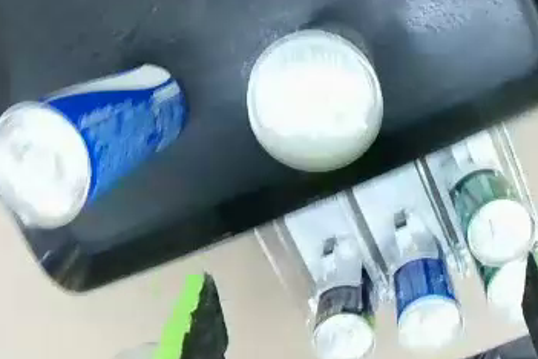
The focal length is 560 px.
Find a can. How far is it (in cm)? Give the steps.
Position in the image: (494, 218)
Edges: (462, 226), (523, 204)
Size in the image = √((523 - 462)² + (226 - 204)²) = 65 px
Physical size ≈ 4.7 cm
Distance = focal length × physical size / size in the image = 560 × 4.7 / 65 = 40.5 cm
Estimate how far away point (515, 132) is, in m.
0.510
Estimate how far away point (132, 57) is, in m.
0.344
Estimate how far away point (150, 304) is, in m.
0.571
